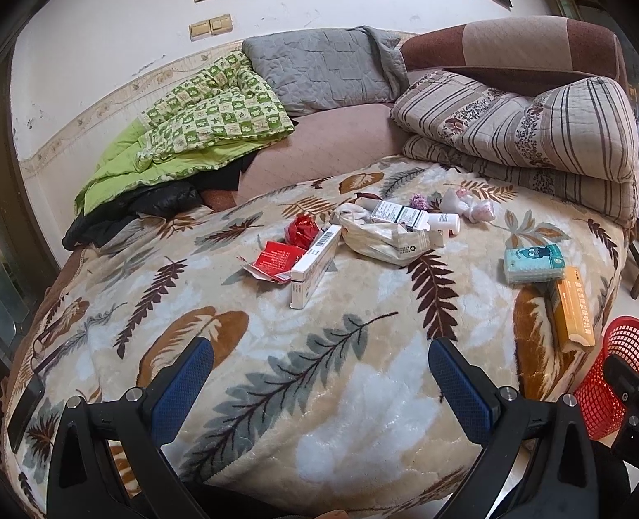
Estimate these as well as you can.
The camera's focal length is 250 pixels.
| the bed located at <364, 403> to the surface at <260, 380> straight line | 0.086 metres |
| the surface at <531, 357> to the surface at <305, 421> straight line | 0.202 metres |
| the surface at <495, 223> to the surface at <388, 235> straight line | 0.206 metres |
| the surface at <335, 98> to the surface at <247, 214> straight line | 0.567 metres |
| camera depth of the surface at <388, 235> | 0.295 metres |
| the bed located at <364, 403> range from camera | 0.162 metres |
| nearest pick (the surface at <335, 98>, the surface at <531, 357>) | the surface at <531, 357> |
| the surface at <305, 421> range from camera | 0.156 metres |
